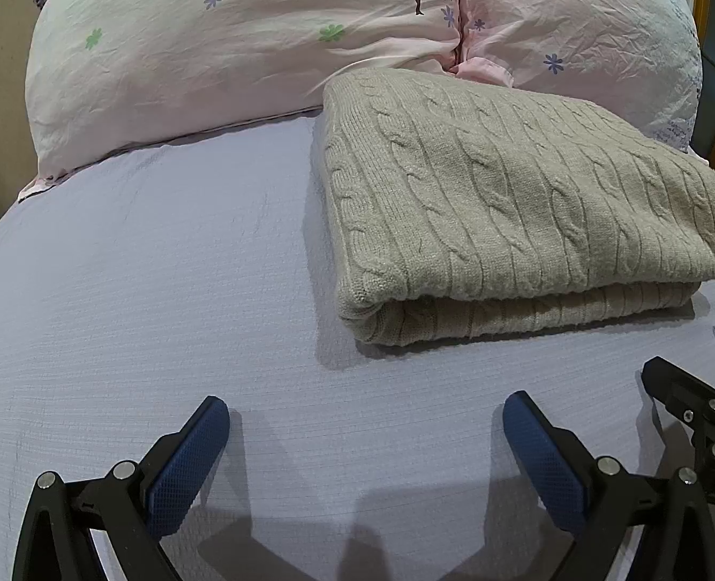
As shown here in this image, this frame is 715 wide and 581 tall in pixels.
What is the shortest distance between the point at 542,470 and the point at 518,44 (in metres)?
0.376

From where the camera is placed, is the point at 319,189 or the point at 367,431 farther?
the point at 319,189

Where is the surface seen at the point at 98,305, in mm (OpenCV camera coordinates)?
(-138, 6, 136)

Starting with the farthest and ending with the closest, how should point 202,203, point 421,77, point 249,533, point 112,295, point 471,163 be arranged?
point 202,203, point 421,77, point 112,295, point 471,163, point 249,533

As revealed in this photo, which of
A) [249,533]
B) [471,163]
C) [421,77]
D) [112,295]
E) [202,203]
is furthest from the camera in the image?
[202,203]

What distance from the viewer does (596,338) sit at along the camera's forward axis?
0.392ft

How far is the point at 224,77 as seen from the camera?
0.759 feet

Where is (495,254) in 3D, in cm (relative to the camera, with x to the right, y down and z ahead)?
(4.7, -1.3, 10.6)

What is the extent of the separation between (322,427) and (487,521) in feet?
0.211

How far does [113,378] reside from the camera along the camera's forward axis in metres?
0.112

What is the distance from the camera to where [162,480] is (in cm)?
6.0

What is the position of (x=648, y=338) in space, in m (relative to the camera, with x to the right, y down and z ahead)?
(0.146, 0.022, 0.117)

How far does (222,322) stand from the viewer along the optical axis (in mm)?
131

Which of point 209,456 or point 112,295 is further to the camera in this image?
point 112,295

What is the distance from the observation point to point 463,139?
0.388ft

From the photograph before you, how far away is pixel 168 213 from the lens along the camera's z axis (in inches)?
7.15

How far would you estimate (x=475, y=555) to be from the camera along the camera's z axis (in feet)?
0.241

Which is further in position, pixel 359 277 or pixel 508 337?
pixel 508 337

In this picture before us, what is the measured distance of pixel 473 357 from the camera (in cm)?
11.8

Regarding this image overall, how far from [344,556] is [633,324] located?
0.540 ft

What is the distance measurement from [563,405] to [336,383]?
0.087m

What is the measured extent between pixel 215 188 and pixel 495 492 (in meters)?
0.220

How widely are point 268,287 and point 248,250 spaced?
0.028 m
